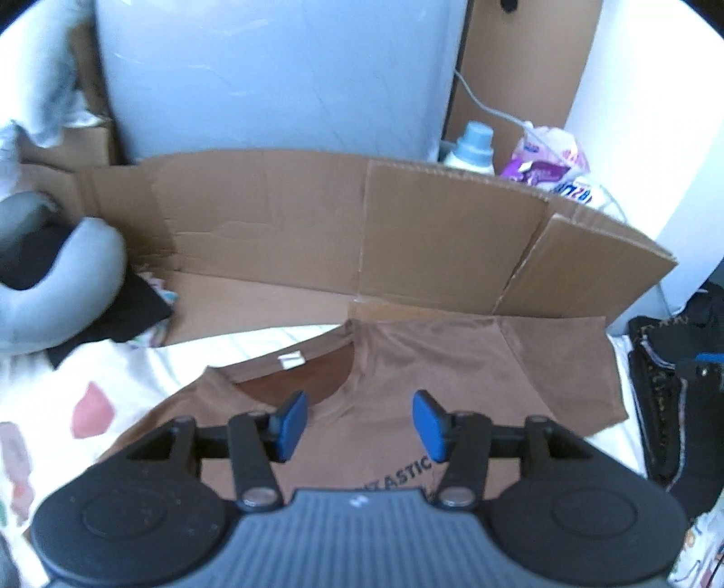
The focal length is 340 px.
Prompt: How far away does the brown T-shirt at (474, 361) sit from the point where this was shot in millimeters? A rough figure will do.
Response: roughly 395 millimeters

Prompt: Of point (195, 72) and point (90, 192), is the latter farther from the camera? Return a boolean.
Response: true

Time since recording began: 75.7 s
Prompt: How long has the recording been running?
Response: The recording has been running for 75.7 seconds.

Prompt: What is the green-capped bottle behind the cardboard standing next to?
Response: The cap is blue, not green; it's beside purple and pink packaging.

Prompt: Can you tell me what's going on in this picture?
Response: A black gripper with blue fingertips is over a brown T-shirt laid out on a white patterned sheet, with cardboard, a grey cushion and some bottles and packets around it.

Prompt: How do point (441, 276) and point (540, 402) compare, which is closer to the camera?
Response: point (540, 402)

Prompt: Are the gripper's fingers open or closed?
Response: The gripper's fingers are open, with a gap between them.

